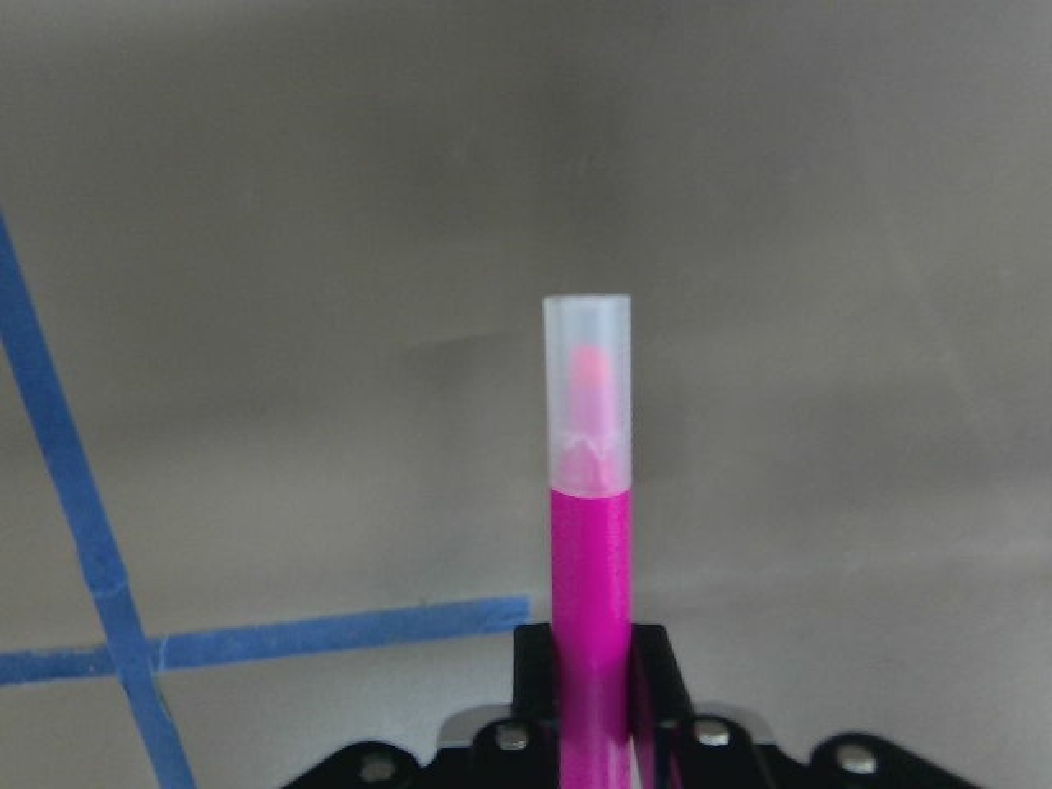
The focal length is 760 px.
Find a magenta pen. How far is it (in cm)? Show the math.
Position in the image: (585, 327)
Opposite edges: (553, 542), (630, 541)
Size in the image = sqrt((630 - 553)**2 + (542 - 541)**2) = 77 px
True size ~ 1.5 cm
Distance = focal length * true size / size in the image = 760 * 1.5 / 77 = 14.8 cm
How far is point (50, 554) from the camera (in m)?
0.185
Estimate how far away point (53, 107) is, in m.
0.155
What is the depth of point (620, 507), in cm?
14.2
